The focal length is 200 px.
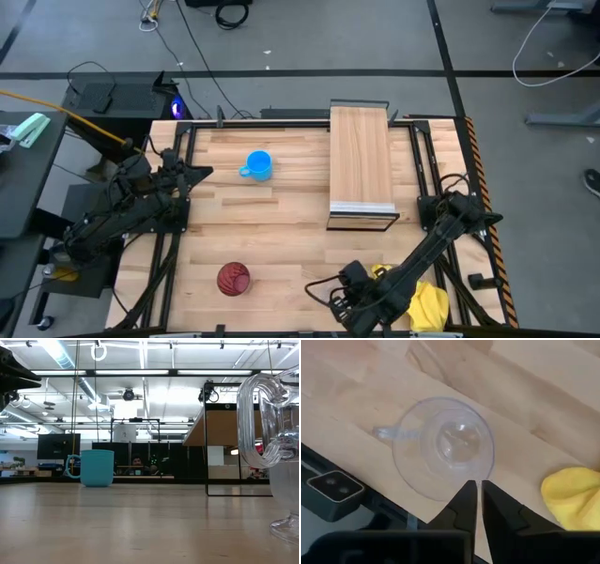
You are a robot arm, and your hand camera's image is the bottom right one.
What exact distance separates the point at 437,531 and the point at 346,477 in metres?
0.238

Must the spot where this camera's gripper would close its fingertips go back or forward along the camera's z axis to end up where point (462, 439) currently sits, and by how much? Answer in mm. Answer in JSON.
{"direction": "forward", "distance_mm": 114}

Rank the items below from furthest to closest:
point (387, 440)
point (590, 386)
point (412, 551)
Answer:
point (387, 440), point (590, 386), point (412, 551)

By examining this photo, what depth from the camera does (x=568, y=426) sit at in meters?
0.196

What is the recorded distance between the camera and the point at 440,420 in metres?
0.225

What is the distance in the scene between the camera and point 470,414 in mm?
217

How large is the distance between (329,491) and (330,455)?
6.5 centimetres

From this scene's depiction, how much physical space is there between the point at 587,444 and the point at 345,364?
0.280m

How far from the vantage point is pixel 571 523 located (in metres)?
0.193

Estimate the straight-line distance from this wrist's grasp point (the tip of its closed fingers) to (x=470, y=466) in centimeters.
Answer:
11.5

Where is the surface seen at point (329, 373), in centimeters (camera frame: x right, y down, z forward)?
(-14.3, -9.3, 24.7)

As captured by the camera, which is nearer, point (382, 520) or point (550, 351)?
point (550, 351)

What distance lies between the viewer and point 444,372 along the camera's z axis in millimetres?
217

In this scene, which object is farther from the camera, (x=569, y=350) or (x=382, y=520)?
(x=382, y=520)

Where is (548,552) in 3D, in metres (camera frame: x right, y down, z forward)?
(0.020, 0.021, 0.040)

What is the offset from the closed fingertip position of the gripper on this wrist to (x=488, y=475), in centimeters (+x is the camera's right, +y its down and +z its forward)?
(2.5, 0.7, 11.2)

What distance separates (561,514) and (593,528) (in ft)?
0.097

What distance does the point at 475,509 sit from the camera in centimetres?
7.2

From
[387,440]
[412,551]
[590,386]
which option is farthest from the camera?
[387,440]

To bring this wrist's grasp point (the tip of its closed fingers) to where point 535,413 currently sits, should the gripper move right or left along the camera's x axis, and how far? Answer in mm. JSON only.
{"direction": "right", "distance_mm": 70}

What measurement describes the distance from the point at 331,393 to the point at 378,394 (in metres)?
0.062

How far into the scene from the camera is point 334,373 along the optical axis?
246 mm

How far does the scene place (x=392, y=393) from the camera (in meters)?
0.233

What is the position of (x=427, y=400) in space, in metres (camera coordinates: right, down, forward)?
(-0.025, -0.057, 0.225)

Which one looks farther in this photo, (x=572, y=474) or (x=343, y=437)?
(x=343, y=437)

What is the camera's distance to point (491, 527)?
0.081 metres

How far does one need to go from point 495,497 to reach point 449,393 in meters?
0.160
